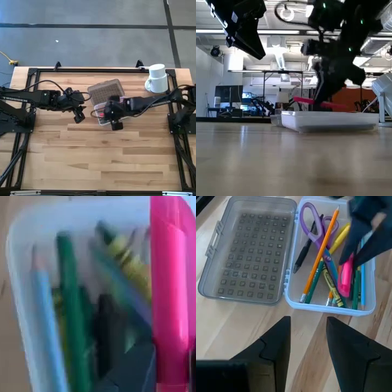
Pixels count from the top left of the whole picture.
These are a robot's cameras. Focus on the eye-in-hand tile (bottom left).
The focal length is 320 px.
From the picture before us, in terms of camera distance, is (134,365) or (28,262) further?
(28,262)

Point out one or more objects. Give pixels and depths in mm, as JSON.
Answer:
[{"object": "pink pen", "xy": [171, 262], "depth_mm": 98}]

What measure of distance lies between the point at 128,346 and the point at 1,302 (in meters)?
0.063

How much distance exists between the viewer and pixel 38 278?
6.25 inches

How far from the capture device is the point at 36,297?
0.513ft

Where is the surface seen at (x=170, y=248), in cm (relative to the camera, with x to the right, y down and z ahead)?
(2.3, -1.4, 9.8)

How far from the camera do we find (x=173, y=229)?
97 mm

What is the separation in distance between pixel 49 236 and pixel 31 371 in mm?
65

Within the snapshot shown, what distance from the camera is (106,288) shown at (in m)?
0.157

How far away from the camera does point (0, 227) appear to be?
0.161 meters

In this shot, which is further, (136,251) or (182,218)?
(136,251)

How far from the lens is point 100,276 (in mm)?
158

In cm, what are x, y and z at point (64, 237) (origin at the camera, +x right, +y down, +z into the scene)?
(-1.5, -2.7, 15.5)

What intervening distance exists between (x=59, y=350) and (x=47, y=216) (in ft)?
0.217

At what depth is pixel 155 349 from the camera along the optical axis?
94 millimetres

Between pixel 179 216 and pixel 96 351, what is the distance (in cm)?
7.9

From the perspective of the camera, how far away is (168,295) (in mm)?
98
